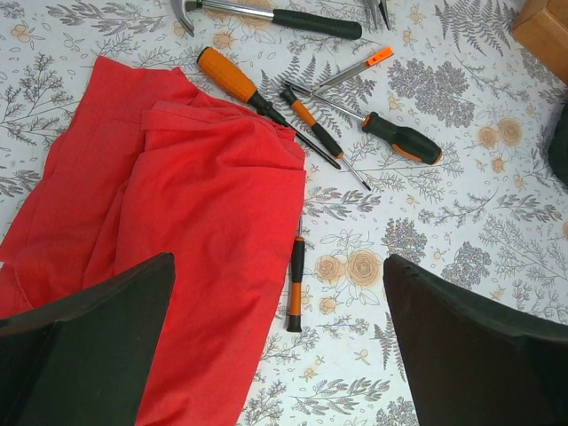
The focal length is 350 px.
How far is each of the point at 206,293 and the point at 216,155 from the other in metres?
0.12

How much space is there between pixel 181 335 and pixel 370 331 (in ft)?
0.65

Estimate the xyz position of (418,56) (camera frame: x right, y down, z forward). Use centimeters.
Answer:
(16.8, -20.6, 43.5)

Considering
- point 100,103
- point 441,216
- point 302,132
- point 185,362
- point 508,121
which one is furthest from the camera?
point 508,121

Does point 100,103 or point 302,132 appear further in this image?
point 302,132

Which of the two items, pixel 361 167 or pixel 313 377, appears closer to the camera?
pixel 313 377

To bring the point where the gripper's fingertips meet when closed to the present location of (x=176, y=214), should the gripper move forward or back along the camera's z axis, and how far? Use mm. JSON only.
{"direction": "forward", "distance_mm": 152}

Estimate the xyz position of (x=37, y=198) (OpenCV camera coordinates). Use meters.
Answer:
(-0.212, -0.017, 0.290)

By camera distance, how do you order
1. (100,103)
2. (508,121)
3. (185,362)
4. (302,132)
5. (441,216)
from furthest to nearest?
1. (508,121)
2. (441,216)
3. (302,132)
4. (100,103)
5. (185,362)

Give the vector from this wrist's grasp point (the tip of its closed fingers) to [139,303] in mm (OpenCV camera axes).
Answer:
(-45, 10, -34)

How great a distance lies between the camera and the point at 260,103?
0.35 m

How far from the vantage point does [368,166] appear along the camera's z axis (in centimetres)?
39.5

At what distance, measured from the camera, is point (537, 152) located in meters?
0.47

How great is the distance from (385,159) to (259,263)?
19.5cm

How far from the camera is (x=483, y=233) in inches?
16.75

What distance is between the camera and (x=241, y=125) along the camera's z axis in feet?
1.02

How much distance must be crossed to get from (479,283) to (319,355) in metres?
0.22

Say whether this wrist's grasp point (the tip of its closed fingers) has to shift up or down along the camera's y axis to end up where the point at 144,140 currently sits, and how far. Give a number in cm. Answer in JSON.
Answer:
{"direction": "up", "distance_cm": 8.8}

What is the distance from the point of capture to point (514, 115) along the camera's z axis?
1.524ft

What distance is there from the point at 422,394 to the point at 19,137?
368 millimetres

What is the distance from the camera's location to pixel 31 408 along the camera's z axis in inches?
2.70

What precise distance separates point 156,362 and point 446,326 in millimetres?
257

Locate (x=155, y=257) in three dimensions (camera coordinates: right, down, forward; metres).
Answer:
(-0.052, 0.016, 0.137)

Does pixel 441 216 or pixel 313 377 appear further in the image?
pixel 441 216

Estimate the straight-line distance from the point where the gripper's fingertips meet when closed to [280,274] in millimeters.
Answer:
191

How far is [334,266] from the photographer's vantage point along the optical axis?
1.210 feet

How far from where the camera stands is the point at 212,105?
0.33 meters
